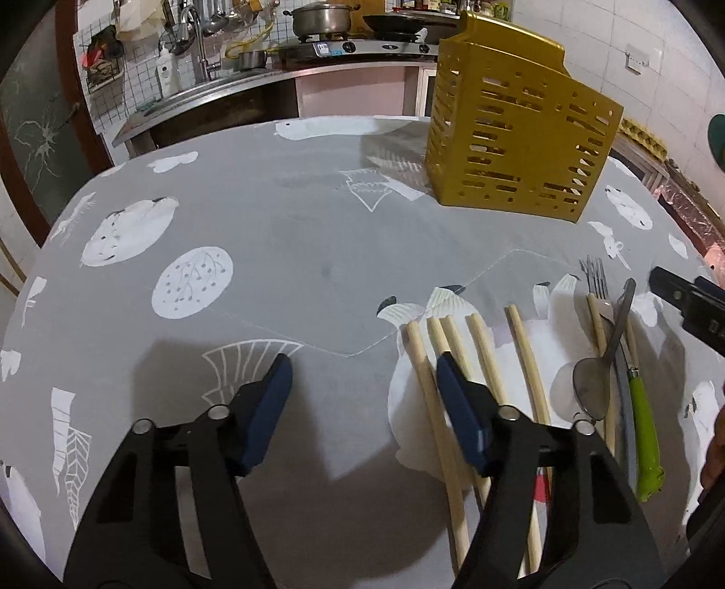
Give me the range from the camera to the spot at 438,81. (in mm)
~179 mm.
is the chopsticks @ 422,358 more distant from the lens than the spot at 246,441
Yes.
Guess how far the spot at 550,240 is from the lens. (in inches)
~7.5 in.
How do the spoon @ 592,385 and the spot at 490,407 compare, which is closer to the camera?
The spot at 490,407.
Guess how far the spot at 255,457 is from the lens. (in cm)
~6.5 cm.
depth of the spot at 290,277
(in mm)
~162 mm.
